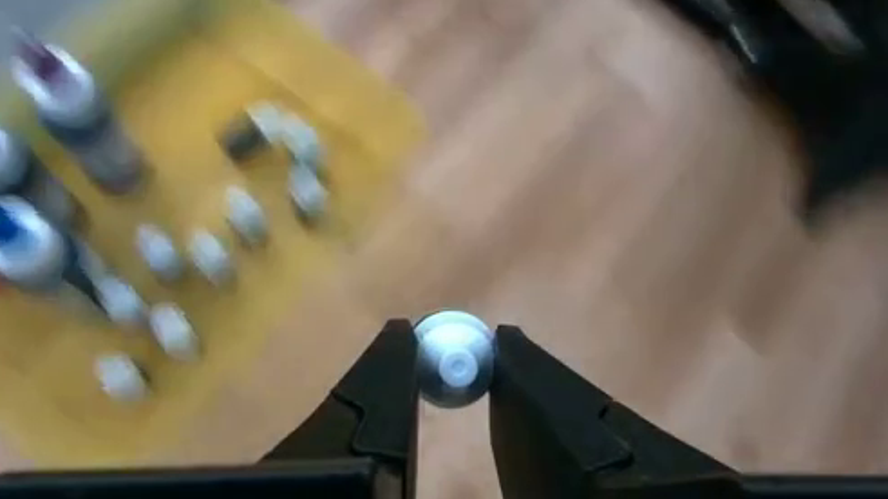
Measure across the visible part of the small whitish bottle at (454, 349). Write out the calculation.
True size ≈ 1.7 cm
Endpoints: (454, 311), (454, 407)
Apparent size = 407 − 311 = 96 px
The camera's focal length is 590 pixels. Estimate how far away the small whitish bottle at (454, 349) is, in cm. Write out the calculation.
Distance = focal length × true size / apparent size = 590 × 1.7 / 96 = 10.4 cm
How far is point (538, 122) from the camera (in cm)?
40.9
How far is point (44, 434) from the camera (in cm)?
30.6
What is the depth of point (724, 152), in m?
0.43
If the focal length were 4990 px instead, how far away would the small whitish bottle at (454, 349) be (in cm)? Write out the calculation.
Distance = focal length × true size / apparent size = 4990 × 1.7 / 96 = 88.4 cm
